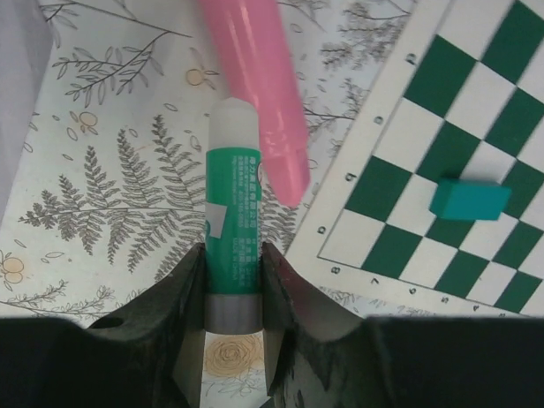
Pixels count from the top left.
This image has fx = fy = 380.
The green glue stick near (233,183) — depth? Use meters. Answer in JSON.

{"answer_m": 0.125}

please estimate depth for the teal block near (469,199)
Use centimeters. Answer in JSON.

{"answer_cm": 26.4}

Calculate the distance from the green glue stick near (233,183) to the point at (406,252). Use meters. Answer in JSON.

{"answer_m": 0.195}

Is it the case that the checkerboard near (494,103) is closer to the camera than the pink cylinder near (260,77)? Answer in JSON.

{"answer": false}

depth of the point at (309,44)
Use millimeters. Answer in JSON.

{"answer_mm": 201}

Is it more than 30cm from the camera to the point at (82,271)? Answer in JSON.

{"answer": false}

